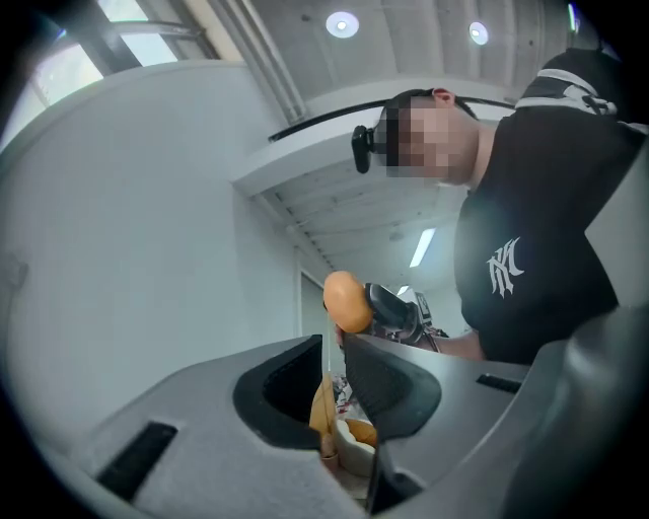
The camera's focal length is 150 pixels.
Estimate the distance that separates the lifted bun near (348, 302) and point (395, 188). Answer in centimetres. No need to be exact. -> 168 cm
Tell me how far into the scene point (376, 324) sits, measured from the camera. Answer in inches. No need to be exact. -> 9 in
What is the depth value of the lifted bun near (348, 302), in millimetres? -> 222 mm
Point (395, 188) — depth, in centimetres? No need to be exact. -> 148 cm
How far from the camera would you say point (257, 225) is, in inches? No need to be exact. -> 54 in
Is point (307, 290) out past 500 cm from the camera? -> no
